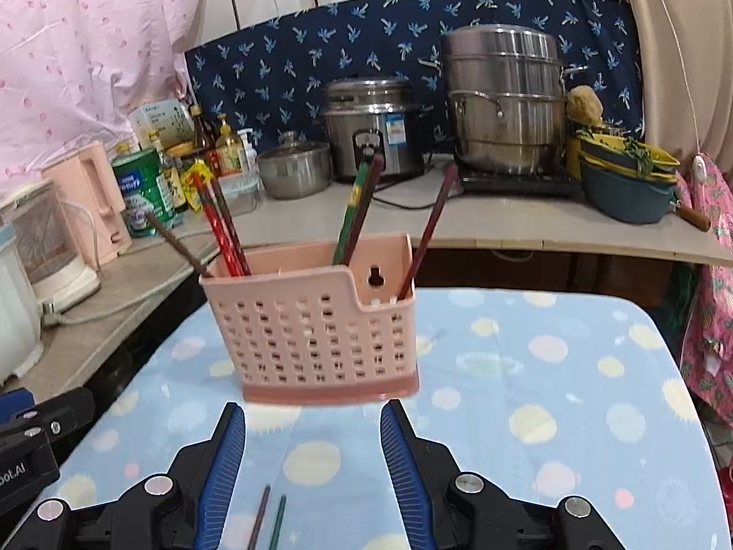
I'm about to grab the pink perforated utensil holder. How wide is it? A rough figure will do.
179 millimetres
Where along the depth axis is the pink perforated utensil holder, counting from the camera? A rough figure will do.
334 millimetres
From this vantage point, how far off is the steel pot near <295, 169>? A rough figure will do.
841 millimetres
